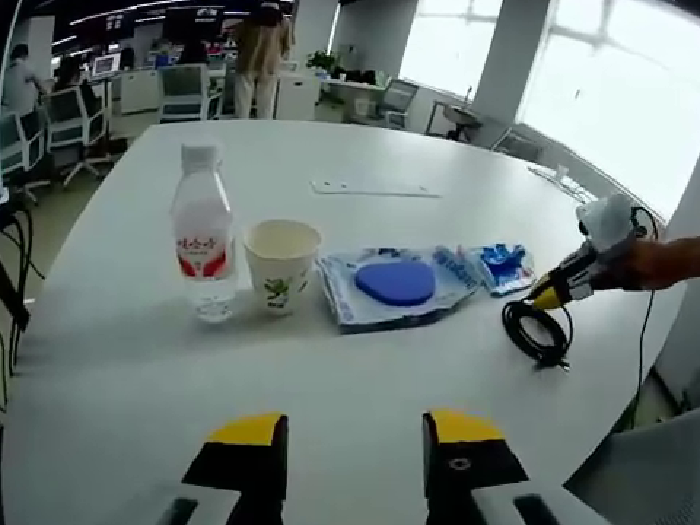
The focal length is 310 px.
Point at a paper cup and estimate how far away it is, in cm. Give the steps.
Location: (280, 247)
Edge pixels: (264, 305), (288, 221)
Span in the image = sqrt((288 - 264)**2 + (305 - 221)**2) = 87 px
Actual span ~ 8.7 cm
Depth = focal length * actual span / span in the image = 310 * 8.7 / 87 = 31.0 cm
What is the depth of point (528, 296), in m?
0.40
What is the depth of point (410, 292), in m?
0.36
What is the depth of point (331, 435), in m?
0.23
